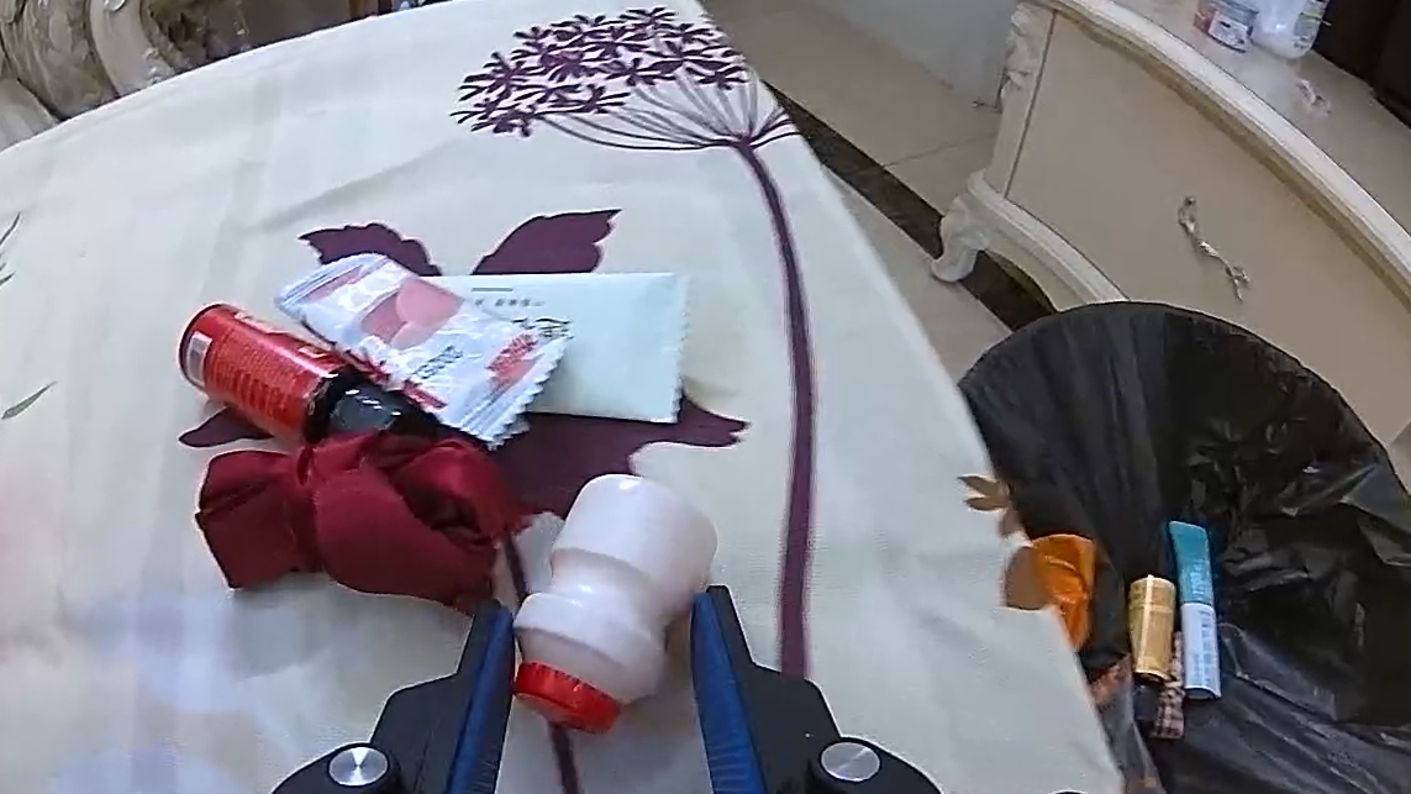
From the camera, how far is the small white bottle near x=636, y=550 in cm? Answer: 12.0 cm
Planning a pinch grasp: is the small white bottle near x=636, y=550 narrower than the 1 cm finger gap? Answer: no
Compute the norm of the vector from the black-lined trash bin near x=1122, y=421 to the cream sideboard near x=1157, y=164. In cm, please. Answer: 60.0 cm
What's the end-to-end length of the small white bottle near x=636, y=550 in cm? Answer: 4.2 cm
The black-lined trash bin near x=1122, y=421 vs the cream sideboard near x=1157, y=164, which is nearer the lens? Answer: the black-lined trash bin
